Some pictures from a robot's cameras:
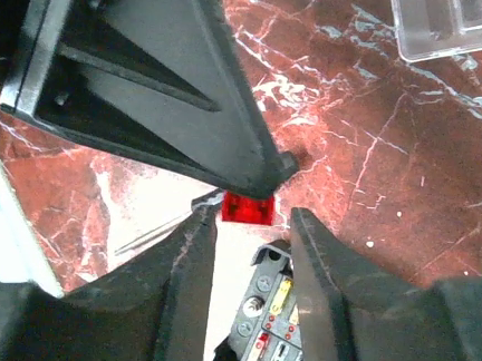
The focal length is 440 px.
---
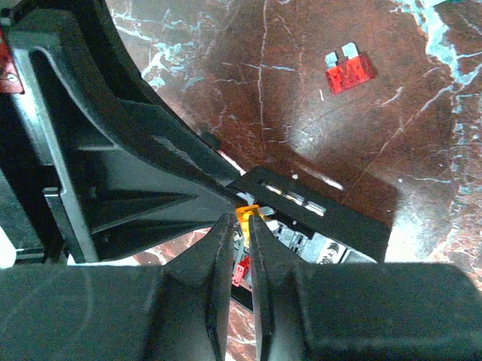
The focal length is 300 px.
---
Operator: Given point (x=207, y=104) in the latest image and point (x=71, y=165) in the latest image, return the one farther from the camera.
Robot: Point (x=207, y=104) in the latest image.
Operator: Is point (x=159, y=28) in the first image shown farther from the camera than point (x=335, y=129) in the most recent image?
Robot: No.
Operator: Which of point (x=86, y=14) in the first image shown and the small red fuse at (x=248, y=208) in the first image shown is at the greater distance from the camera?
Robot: The small red fuse at (x=248, y=208) in the first image shown.
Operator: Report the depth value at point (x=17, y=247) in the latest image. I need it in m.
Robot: 0.114 m.
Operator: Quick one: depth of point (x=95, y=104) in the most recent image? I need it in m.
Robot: 0.087 m.
